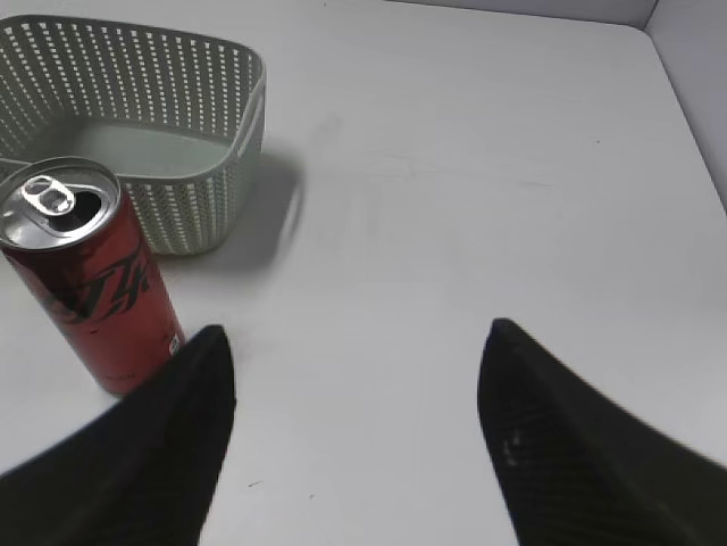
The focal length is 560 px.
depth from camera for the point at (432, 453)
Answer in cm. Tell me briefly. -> About 30.0 centimetres from the camera.
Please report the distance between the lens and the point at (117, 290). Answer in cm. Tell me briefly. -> Maybe 25.6 centimetres.
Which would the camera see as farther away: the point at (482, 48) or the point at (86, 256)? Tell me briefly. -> Farther: the point at (482, 48)
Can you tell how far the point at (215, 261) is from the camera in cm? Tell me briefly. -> 38.9 centimetres, roughly.
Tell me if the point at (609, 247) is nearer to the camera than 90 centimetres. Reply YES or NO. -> YES.
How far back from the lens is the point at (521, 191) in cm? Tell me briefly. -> The depth is 43.9 centimetres.
